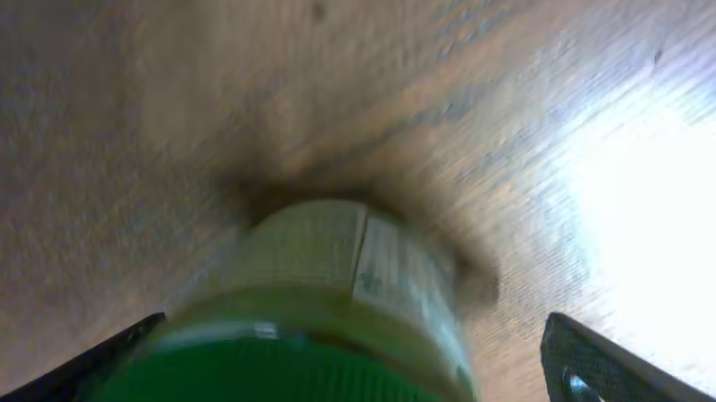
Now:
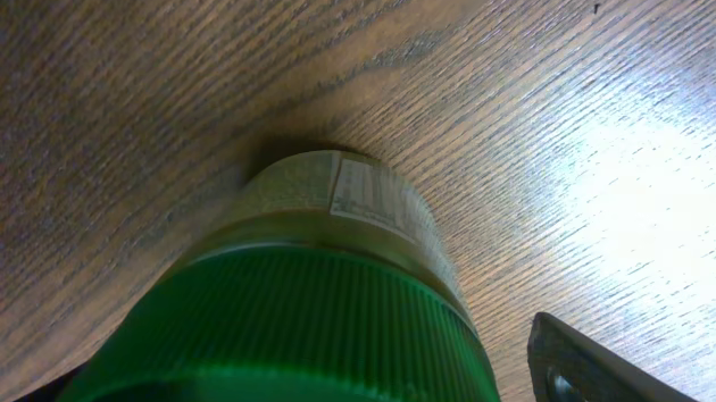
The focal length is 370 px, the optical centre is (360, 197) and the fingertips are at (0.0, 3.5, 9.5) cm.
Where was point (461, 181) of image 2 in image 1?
[508, 240]
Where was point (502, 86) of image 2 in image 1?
[553, 141]
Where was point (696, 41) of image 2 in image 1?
out of view
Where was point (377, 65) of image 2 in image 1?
[416, 123]
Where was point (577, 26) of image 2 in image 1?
[636, 76]
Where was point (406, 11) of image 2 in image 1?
[446, 69]
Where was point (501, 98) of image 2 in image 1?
[552, 153]
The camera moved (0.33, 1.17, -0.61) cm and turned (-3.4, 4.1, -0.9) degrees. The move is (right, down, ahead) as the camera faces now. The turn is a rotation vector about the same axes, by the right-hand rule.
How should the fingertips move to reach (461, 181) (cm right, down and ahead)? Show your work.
Match in image 1: (508, 240)
Lens distortion: small
Without the rotation = (508, 240) rotated by (3.4, -4.1, 0.9) degrees = (477, 219)
Disparity in y = 219 - 181 = 38 px
Pixels from centre = 219 - 197 = 22 px
Depth = (focal length * move down - pixels from centre * move ahead) / disparity = (370 * 1.17 - 22 * (-0.61)) / 38 = (432.9 - (-13.42)) / 38 = 446.32 / 38 = 11.7 cm
Right of the camera = (x - centre x) * depth / focal length = (461 - 360) * 11.7 / 370 = 3.2 cm
Down from the camera = (y - centre y) * depth / focal length = (181 - 197) * 11.7 / 370 = -0.5 cm
From the fingertips = (right, down, depth) - fingertips = (3.2, -0.5, 11.7) - (0.0, 3.5, 9.5) = (3.2, -4.0, 2.2) cm
Between the fingers? no
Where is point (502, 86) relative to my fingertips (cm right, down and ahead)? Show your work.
Match in image 1: (553, 141)
Lens distortion: small
Without the rotation = (553, 141) rotated by (3.4, -4.1, 0.9) degrees = (523, 123)
Disparity in y = 123 - 86 = 37 px
Pixels from centre = 123 - 197 = -74 px
Depth = (focal length * move down - pixels from centre * move ahead) / disparity = (370 * 1.17 - (-74) * (-0.61)) / 37 = (432.9 - 45.14) / 37 = 387.76 / 37 = 10.5 cm
Right of the camera = (x - centre x) * depth / focal length = (502 - 360) * 10.5 / 370 = 4.0 cm
Down from the camera = (y - centre y) * depth / focal length = (86 - 197) * 10.5 / 370 = -3.1 cm
From the fingertips = (right, down, depth) - fingertips = (4.0, -3.1, 10.5) - (0.0, 3.5, 9.5) = (4.0, -6.6, 1.0) cm
Between the fingers? no
